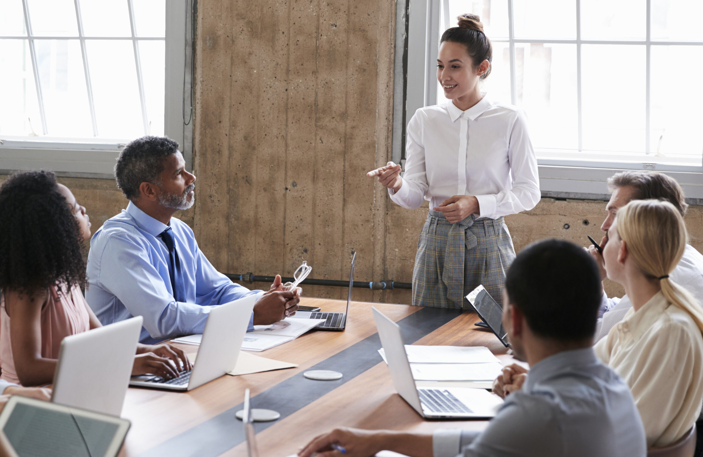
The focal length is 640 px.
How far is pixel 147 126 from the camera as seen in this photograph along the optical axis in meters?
4.43

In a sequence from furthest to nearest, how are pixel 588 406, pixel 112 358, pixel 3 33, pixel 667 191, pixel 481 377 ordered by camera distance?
1. pixel 3 33
2. pixel 667 191
3. pixel 481 377
4. pixel 112 358
5. pixel 588 406

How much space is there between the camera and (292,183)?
12.9ft

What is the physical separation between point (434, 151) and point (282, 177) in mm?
1404

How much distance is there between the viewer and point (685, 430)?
1320mm

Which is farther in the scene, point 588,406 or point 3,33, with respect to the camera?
point 3,33

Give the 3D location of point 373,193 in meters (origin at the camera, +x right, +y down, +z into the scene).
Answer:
(0.13, -0.21, 3.84)

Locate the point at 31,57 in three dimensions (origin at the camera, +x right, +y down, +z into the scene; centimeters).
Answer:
(-233, -124, 463)

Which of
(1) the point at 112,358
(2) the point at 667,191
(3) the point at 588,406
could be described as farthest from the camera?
(2) the point at 667,191

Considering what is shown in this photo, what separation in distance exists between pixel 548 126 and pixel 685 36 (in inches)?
34.8

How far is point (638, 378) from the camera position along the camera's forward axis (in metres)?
1.29

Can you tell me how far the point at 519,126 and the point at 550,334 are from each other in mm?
1876

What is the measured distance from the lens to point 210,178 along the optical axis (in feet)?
13.3

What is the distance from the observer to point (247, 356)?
1.86 m

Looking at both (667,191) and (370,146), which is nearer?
(667,191)

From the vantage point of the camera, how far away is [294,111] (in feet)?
12.8

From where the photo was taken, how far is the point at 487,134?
274cm

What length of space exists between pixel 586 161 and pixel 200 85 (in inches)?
94.7

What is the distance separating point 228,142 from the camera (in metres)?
4.00

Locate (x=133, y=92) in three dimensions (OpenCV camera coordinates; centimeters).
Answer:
(-155, -97, 451)

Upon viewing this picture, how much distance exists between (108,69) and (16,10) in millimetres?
819

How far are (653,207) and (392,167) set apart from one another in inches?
52.6

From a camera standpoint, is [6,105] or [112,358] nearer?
[112,358]
